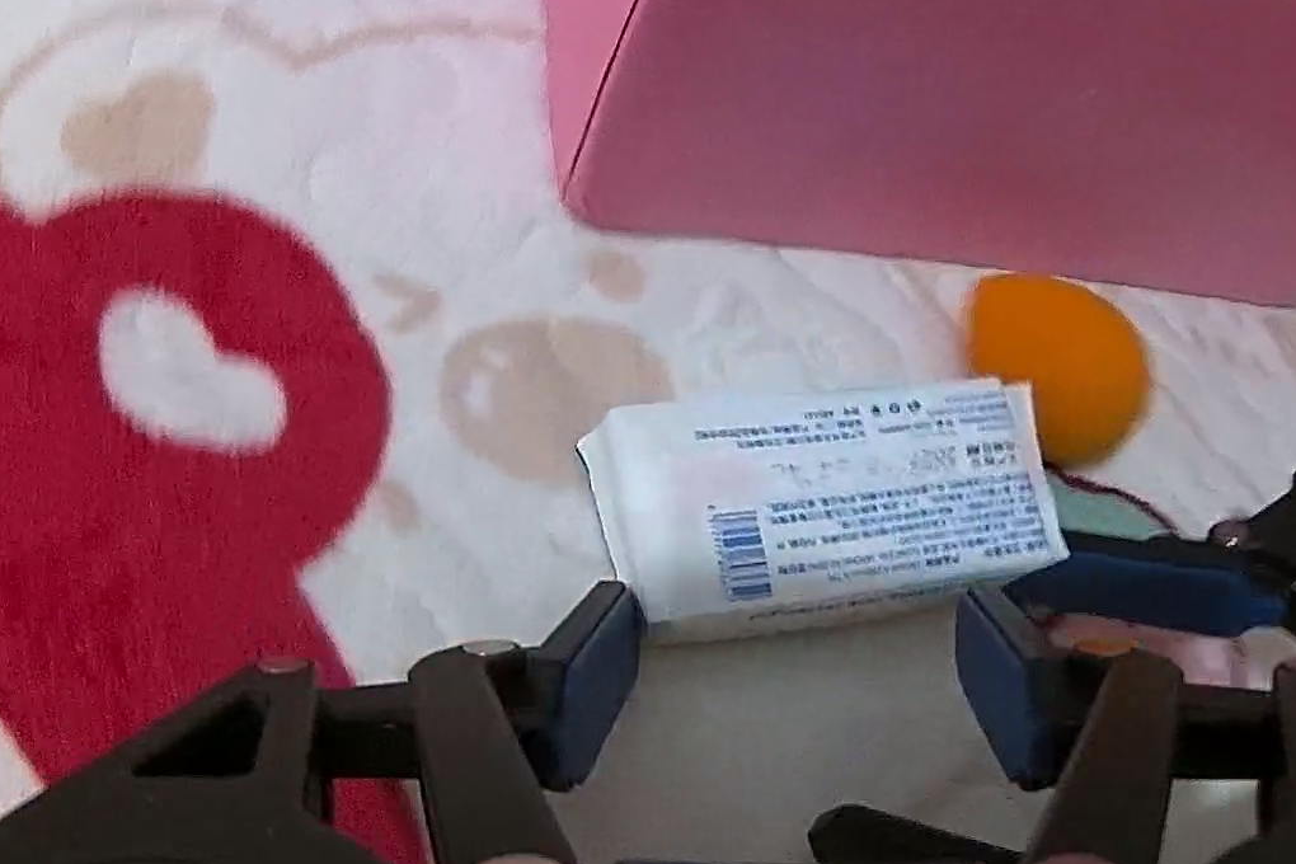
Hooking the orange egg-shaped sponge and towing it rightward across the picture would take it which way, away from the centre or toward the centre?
away from the centre

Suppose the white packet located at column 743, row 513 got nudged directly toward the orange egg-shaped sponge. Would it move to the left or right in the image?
right

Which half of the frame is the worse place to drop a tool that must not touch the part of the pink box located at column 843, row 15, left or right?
right

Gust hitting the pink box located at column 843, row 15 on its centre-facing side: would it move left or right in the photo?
right

